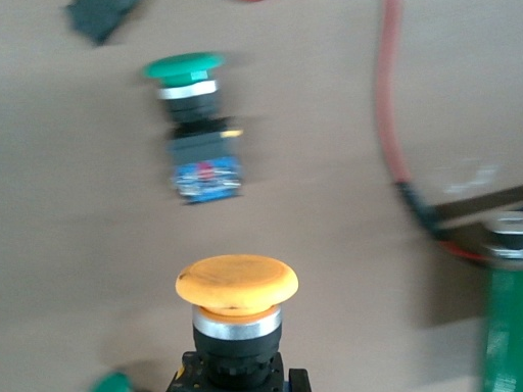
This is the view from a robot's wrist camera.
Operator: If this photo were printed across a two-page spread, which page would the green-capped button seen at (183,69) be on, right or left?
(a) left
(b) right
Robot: (a) left
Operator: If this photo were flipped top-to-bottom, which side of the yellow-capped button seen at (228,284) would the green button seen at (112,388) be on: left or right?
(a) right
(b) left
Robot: (b) left
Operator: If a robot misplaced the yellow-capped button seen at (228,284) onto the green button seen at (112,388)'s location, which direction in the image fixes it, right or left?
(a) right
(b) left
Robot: (a) right
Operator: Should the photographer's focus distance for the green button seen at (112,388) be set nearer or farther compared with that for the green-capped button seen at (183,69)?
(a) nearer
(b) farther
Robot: (b) farther
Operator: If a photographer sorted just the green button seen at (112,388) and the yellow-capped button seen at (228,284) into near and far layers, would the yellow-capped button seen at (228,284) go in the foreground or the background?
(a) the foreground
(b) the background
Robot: (a) the foreground
